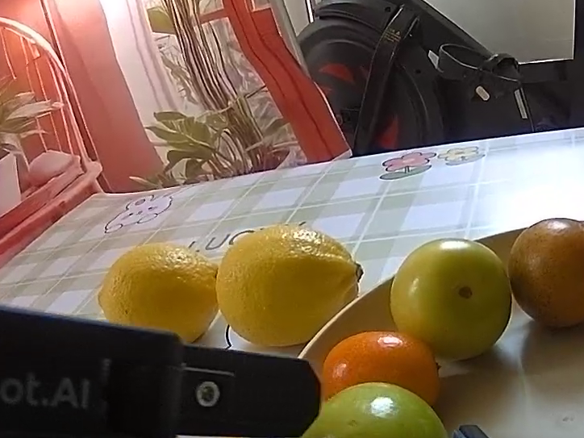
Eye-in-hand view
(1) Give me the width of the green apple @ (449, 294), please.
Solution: approximately 4.4 cm
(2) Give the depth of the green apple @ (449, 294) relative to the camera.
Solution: approximately 20.6 cm
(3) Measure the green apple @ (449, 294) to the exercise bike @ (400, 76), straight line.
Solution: approximately 101.6 cm
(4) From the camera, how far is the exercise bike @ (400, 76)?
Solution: approximately 113.0 cm
